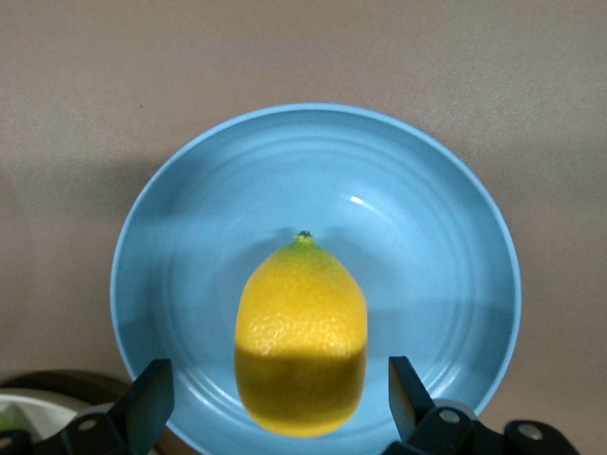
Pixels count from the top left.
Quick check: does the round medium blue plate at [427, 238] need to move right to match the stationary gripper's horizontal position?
no
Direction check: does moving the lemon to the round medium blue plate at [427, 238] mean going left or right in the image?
right
